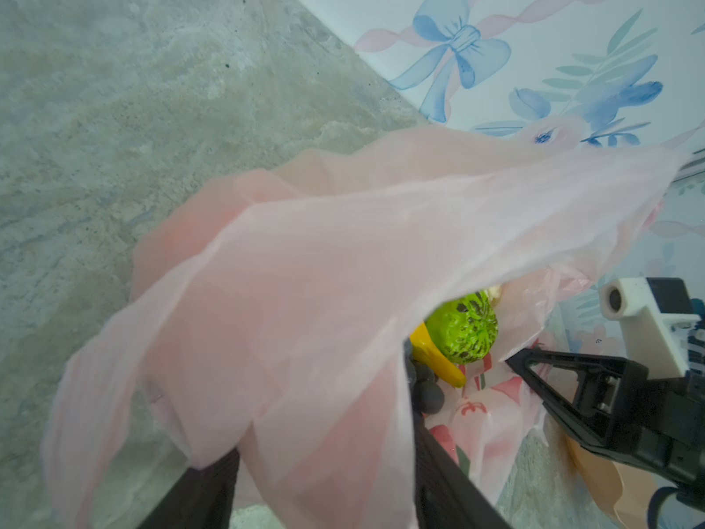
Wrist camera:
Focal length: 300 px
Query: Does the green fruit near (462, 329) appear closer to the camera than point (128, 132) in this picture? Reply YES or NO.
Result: NO
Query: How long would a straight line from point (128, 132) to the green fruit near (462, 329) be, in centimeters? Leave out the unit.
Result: 23.8
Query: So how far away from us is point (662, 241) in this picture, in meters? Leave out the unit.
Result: 0.619
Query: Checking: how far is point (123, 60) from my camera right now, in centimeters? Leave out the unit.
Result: 15.7
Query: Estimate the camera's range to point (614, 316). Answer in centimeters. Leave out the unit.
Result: 28.1
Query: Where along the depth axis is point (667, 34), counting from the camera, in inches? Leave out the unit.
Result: 15.6
